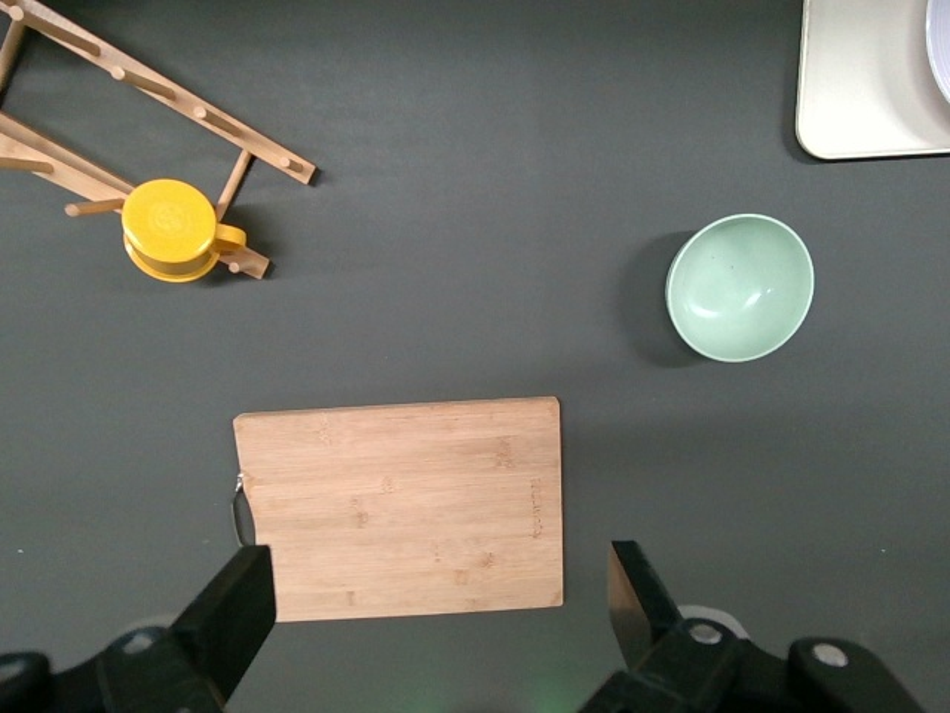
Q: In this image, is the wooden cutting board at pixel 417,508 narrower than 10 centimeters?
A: no
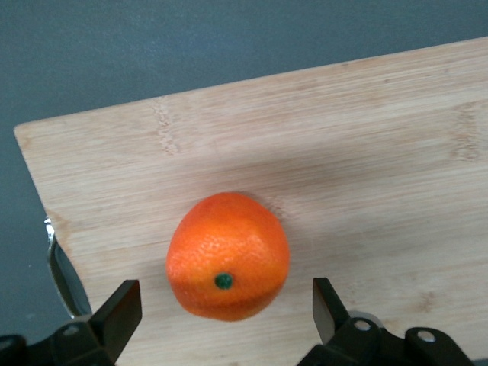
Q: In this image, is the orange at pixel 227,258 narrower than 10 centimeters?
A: yes
